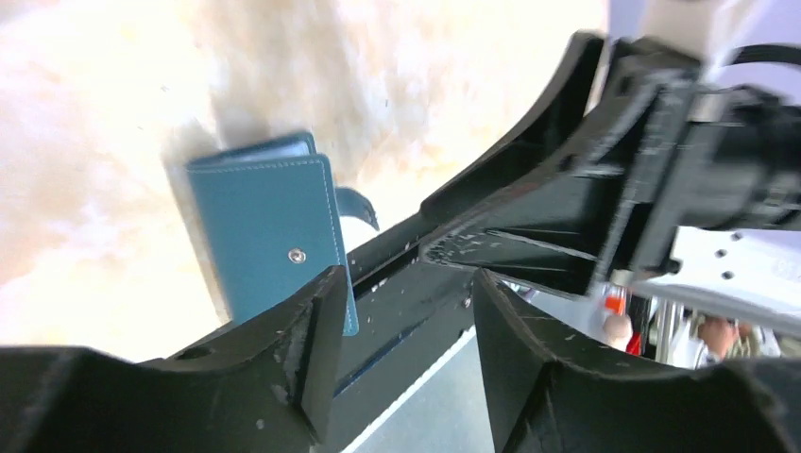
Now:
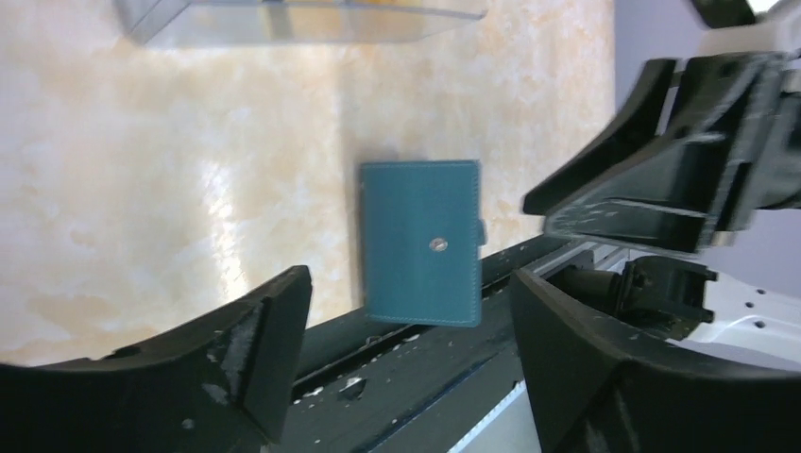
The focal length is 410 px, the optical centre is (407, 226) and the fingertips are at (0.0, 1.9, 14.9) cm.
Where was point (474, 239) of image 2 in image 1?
[336, 247]
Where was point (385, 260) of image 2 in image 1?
[244, 273]
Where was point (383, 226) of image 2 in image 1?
[233, 236]
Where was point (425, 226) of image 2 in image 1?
[278, 235]
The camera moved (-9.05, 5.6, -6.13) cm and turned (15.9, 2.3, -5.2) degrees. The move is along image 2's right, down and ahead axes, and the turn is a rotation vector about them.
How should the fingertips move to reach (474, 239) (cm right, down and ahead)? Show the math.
In image 1: (336, 247)
Lens distortion: small
With the camera's turn undone = (336, 247) rotated by (-15.9, -2.3, 5.2) degrees = (307, 358)
Shift in x = 307 - 474 = -167 px
Pixels from centre = 307 - 407 = -100 px
Depth = (focal length * move right - pixels from centre * move ahead) / shift = (410 * (-9.05) - (-100) * (-6.13)) / (-167) = (-3710.5 - 613) / (-167) = -4323.5 / (-167) = 25.9 cm
Right of the camera = (x - centre x) * depth / focal length = (474 - 407) * 25.9 / 410 = 4.2 cm
Down from the camera = (y - centre y) * depth / focal length = (239 - 226) * 25.9 / 410 = 0.8 cm
Offset = (right, down, depth) - fingertips = (4.2, 0.8, 25.9) - (0.0, 1.9, 14.9) = (4.2, -1.1, 11.0) cm
Would closing now pinch that exact spot? no
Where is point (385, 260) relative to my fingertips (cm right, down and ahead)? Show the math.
In image 1: (244, 273)
Lens distortion: small
With the camera's turn undone = (244, 273) rotated by (-15.9, -2.3, 5.2) degrees = (203, 379)
Shift in x = 203 - 385 = -182 px
Pixels from centre = 203 - 407 = -204 px
Depth = (focal length * move right - pixels from centre * move ahead) / shift = (410 * (-9.05) - (-204) * (-6.13)) / (-182) = (-3710.5 - 1250.52) / (-182) = -4961.02 / (-182) = 27.3 cm
Right of the camera = (x - centre x) * depth / focal length = (385 - 407) * 27.3 / 410 = -1.5 cm
Down from the camera = (y - centre y) * depth / focal length = (260 - 226) * 27.3 / 410 = 2.3 cm
Offset = (right, down, depth) - fingertips = (-1.5, 2.3, 27.3) - (0.0, 1.9, 14.9) = (-1.5, 0.4, 12.4) cm
Would closing now pinch that exact spot? no
